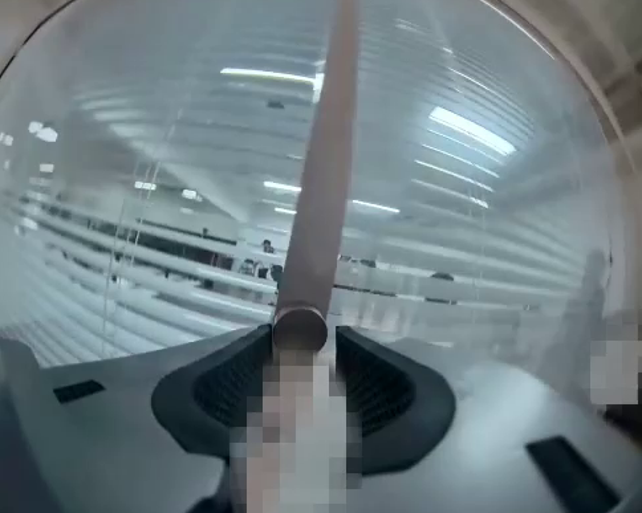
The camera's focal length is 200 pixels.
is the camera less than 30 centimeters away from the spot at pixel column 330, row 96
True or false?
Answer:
True.
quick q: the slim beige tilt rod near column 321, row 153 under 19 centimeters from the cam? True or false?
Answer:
True.
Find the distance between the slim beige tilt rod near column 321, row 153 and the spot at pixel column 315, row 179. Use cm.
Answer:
2.2 centimeters.
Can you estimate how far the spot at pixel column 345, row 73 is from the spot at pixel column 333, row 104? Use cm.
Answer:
4.4 centimeters.
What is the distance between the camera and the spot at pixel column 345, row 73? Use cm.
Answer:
13.7 centimeters.
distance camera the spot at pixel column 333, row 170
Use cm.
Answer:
13.1 centimeters.
